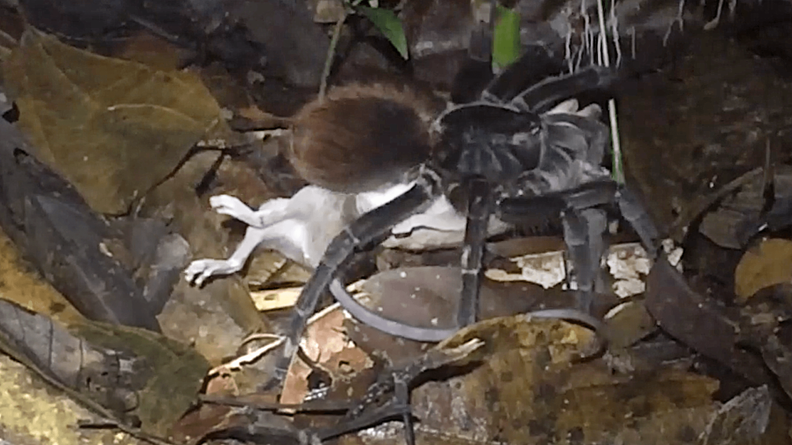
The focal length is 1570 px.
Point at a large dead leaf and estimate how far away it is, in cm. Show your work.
Position in the image: (106, 118)
Opposite edges: (3, 73), (187, 150)
Span in the image = √((187 − 3)² + (150 − 73)²) = 199 px
Real span ≈ 6.3 cm
Distance = focal length × real span ÷ span in the image = 1570 × 6.3 ÷ 199 = 49.7 cm
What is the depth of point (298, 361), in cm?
48.8
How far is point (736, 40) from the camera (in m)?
0.534
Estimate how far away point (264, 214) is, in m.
0.500
